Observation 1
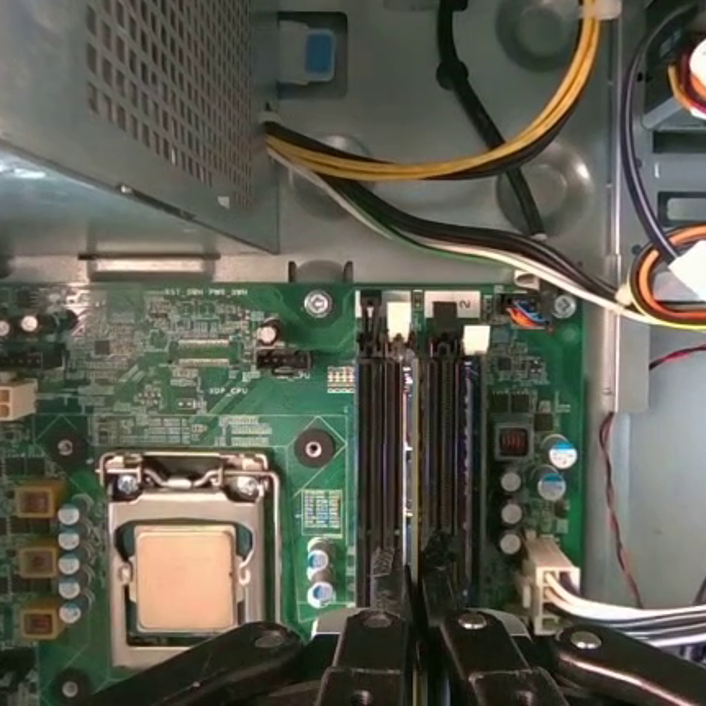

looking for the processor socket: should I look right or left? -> left
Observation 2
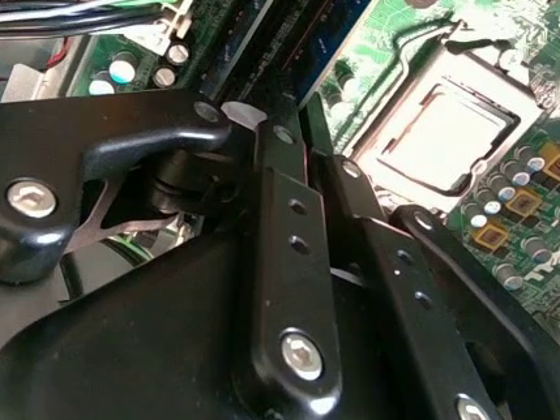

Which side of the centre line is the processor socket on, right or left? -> right
